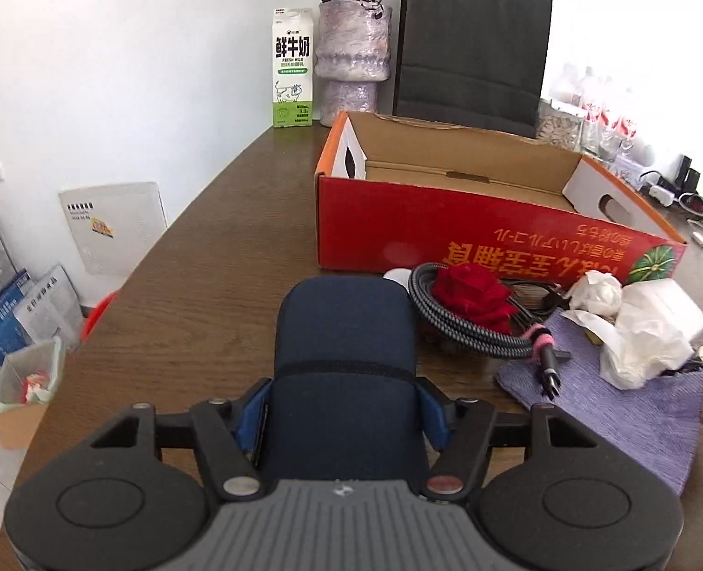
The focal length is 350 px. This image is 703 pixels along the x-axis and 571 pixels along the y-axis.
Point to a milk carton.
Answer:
(292, 68)

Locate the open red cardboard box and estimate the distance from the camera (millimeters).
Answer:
(441, 230), 218 millimeters

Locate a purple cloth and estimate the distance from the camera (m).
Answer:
(626, 411), 0.156 m

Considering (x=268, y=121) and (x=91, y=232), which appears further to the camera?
(x=91, y=232)

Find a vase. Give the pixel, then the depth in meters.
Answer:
(352, 68), 0.499 meters

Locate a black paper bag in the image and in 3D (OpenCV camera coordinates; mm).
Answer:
(473, 58), at (211, -392, 478)

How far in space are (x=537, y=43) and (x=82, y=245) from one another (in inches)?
53.40

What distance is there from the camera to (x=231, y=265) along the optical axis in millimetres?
253

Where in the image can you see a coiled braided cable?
(464, 335)

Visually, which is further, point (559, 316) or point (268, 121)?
point (268, 121)

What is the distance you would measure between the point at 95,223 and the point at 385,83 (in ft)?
3.039

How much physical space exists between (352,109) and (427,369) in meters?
0.519

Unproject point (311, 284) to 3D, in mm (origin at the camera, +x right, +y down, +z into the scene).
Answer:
(-21, -1, 177)

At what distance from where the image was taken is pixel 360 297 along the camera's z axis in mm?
168

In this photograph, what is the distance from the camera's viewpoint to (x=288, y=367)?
5.56 inches

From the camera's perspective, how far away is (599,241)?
0.211 metres

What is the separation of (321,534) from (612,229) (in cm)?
26.7

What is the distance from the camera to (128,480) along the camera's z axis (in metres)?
0.050

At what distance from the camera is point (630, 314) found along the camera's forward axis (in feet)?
0.608

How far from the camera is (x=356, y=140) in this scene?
38.8 cm

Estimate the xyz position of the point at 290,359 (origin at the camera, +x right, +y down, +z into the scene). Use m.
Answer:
(-0.026, 0.031, 0.144)

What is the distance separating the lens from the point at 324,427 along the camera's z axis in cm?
12.1

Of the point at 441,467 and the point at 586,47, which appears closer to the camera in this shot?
the point at 441,467
